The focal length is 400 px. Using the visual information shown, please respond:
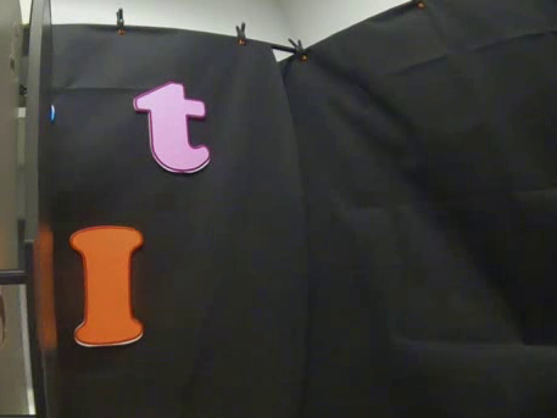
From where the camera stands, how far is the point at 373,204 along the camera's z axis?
105.8 centimetres

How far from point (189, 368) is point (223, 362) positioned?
96mm

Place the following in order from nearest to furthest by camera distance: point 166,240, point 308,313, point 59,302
point 59,302
point 166,240
point 308,313

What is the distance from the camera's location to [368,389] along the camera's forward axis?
0.936 meters

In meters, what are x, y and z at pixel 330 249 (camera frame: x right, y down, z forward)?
(0.153, 0.120, 1.113)

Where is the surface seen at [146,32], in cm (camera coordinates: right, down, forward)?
(-30.8, -60.1, 100.3)

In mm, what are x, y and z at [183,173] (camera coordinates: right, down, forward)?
(-233, -102, 963)

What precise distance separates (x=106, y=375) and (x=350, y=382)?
2.146ft

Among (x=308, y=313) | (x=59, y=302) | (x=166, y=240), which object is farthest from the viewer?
(x=308, y=313)

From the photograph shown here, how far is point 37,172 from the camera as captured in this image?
35.6cm

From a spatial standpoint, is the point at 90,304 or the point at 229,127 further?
the point at 229,127

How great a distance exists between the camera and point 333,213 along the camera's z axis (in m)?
1.131

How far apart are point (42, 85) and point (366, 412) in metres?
1.076

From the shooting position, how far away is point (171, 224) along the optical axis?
918 millimetres

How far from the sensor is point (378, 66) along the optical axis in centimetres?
106.3

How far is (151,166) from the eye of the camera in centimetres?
91.8

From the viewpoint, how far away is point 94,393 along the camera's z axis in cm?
73.7

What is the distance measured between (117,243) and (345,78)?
2.872 feet

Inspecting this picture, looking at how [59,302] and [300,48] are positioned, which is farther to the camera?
[300,48]

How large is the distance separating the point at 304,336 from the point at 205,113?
2.461ft

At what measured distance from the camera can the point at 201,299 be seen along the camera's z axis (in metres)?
0.928

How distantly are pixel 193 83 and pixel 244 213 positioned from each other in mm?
435
